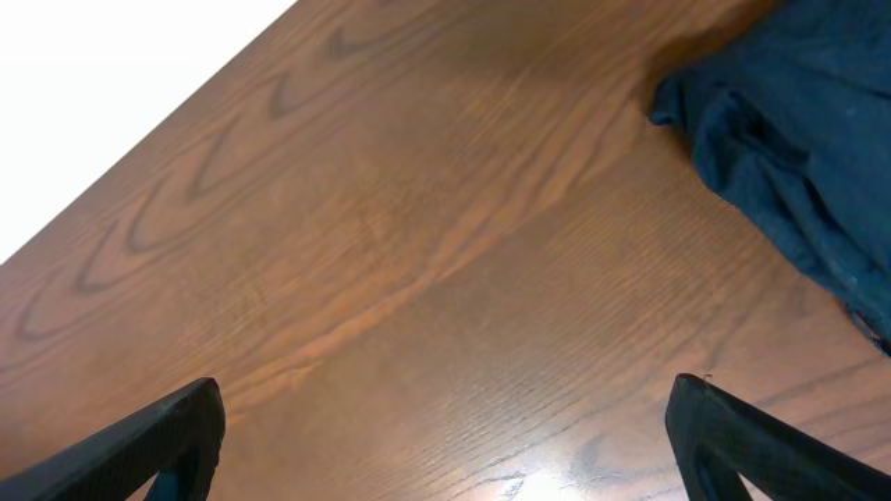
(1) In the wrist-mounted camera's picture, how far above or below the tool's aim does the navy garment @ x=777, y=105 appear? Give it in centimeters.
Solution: up: 3.2 cm
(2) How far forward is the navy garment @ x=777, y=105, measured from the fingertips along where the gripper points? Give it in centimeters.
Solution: 26.3 cm
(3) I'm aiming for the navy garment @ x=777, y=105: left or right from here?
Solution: right
